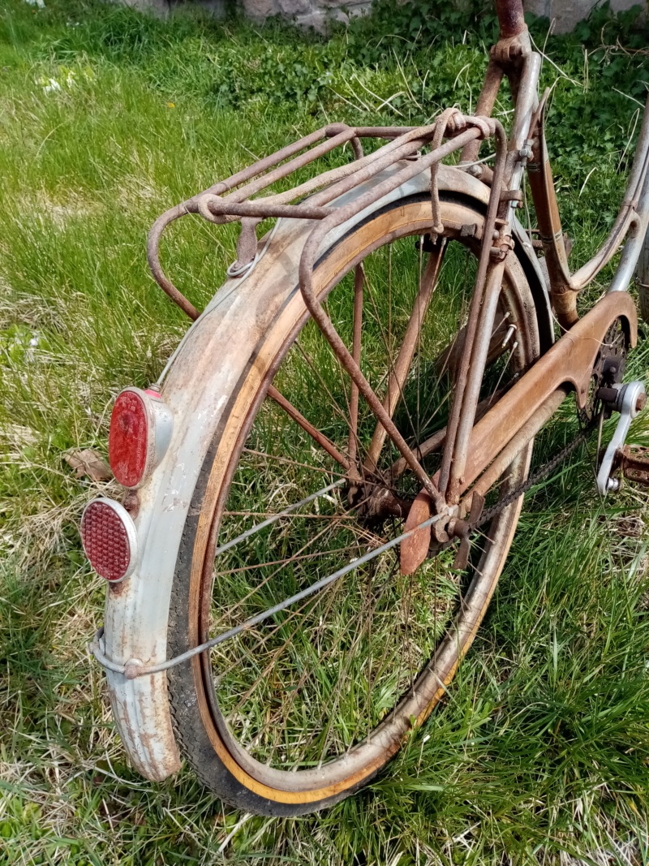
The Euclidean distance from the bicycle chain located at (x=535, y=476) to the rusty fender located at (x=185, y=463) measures 537 millimetres.
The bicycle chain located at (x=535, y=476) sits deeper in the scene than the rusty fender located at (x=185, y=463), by 394 millimetres.
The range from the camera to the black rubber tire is 815 millimetres.
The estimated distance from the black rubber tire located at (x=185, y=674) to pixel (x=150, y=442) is 206 millimetres.
